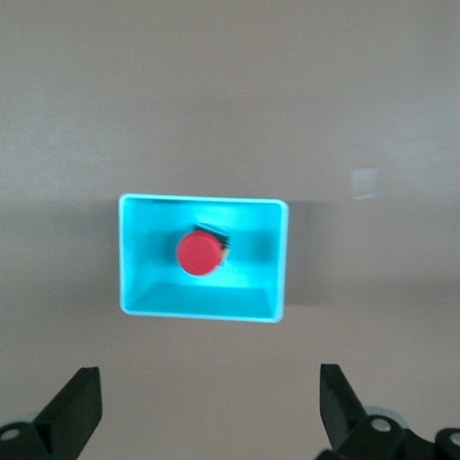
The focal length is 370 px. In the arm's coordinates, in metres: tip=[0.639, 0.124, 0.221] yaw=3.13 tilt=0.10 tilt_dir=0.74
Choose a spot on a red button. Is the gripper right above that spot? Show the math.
Red button: at (199, 248)
Going straight down, the gripper lands at: (241, 259)
Gap right in the image ≈ -0.031 m
Gap up in the image ≈ 0.027 m
Image right, in the arm's axes = (cos(yaw), sin(yaw)) = (cos(3.13), sin(3.13)) = (-1.000, 0.012)
Image up, in the arm's axes = (-sin(yaw), cos(yaw)) = (-0.012, -1.000)
Move = gap right × image right + gap up × image up = -0.031 × (-1.000, 0.012) + 0.027 × (-0.012, -1.000) = (0.031, -0.027) m
Goal = tip + move = (0.639, 0.124) + (0.031, -0.027) = (0.670, 0.097) m
Length of the move = √(0.031² + (-0.027)²) = 0.041 m
Lined up (within 0.02 m)? 0.041 ≥ 0.02, so no
